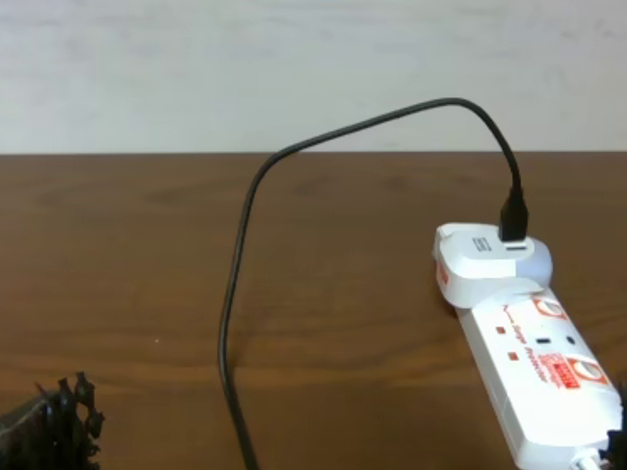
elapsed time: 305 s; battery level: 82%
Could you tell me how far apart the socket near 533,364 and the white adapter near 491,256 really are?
72 mm.

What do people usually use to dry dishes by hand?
A dish towel.

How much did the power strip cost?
I can't tell from the photo.

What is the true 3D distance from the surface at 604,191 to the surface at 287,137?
340 mm.

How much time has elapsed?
The elapsed time is 305 seconds.

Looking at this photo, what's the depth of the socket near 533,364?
298 mm.

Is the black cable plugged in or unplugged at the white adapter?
Plugged in.

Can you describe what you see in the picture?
A black cable runs across a brown wooden surface to a white adapter plugged into a white power strip with red markings, with a pale wall behind.

